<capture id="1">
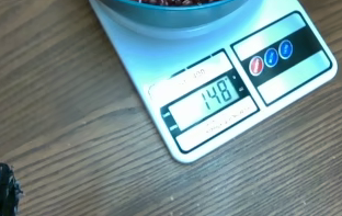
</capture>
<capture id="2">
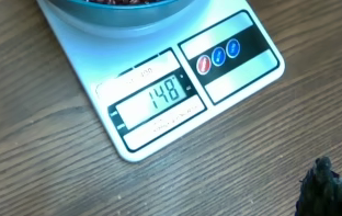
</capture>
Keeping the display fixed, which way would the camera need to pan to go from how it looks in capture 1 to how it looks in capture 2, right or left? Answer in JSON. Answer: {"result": "right"}
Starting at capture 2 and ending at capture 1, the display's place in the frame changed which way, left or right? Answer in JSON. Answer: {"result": "right"}
